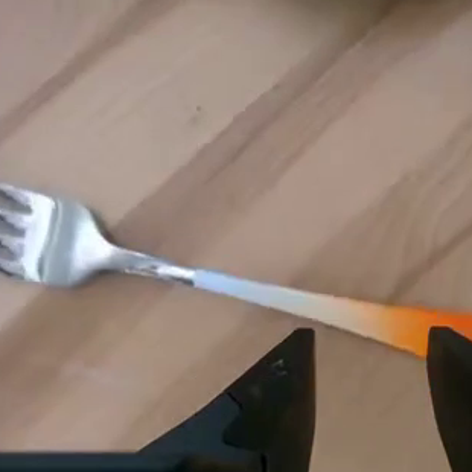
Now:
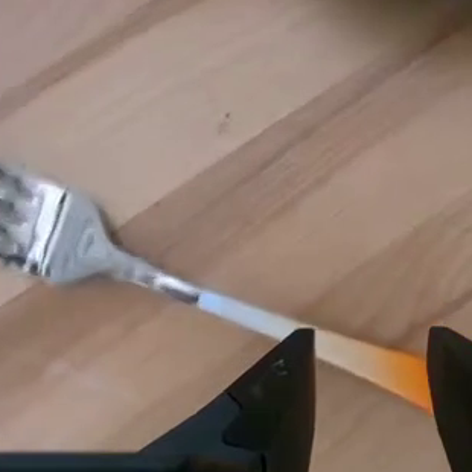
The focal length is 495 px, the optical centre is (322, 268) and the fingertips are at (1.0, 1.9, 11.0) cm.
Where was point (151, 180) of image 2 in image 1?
[137, 179]
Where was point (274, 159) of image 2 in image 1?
[248, 142]
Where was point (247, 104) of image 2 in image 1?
[216, 95]
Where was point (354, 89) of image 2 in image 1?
[313, 67]
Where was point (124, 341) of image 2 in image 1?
[132, 332]
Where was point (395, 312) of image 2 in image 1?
[385, 267]
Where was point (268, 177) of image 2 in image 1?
[245, 160]
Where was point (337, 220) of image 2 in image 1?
[315, 188]
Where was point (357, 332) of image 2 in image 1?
[350, 291]
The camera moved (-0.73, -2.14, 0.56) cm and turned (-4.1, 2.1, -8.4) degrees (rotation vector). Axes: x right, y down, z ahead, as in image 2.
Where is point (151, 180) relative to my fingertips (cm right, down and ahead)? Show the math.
In image 1: (137, 179)
Lens distortion: small
Corrected for the turn = (137, 179) rotated by (4.1, -2.1, 8.4) degrees = (131, 112)
Disparity in y = 112 − 180 = -68 px
Pixels from centre = 112 − 268 = -156 px
Depth = (focal length × move down − pixels from centre × move ahead) ÷ disparity = (495 × (-2.14) − (-156) × 0.56) ÷ (-68) = (-1059.3 − (-87.36)) ÷ (-68) = -971.94 ÷ (-68) = 14.3 cm
Right of the camera = (x − centre x) × depth ÷ focal length = (151 − 322) × 14.3 ÷ 495 = -4.9 cm
Down from the camera = (y − centre y) × depth ÷ focal length = (180 − 268) × 14.3 ÷ 495 = -2.5 cm
From the fingertips = (right, down, depth) − fingertips = (-4.9, -2.5, 14.3) − (1.0, 1.9, 11.0) = (-5.9, -4.4, 3.3) cm
Is that point where the fingertips would close? no
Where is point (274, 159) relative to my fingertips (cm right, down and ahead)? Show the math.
In image 1: (248, 142)
Lens distortion: small
Corrected for the turn = (248, 142) rotated by (4.1, -2.1, 8.4) degrees = (250, 92)
Disparity in y = 92 − 159 = -67 px
Pixels from centre = 92 − 268 = -176 px
Depth = (focal length × move down − pixels from centre × move ahead) ÷ disparity = (495 × (-2.14) − (-176) × 0.56) ÷ (-67) = (-1059.3 − (-98.56)) ÷ (-67) = -960.74 ÷ (-67) = 14.3 cm
Right of the camera = (x − centre x) × depth ÷ focal length = (274 − 322) × 14.3 ÷ 495 = -1.4 cm
Down from the camera = (y − centre y) × depth ÷ focal length = (159 − 268) × 14.3 ÷ 495 = -3.1 cm
From the fingertips = (right, down, depth) − fingertips = (-1.4, -3.1, 14.3) − (1.0, 1.9, 11.0) = (-2.4, -5.0, 3.3) cm
Is that point where the fingertips would close? no
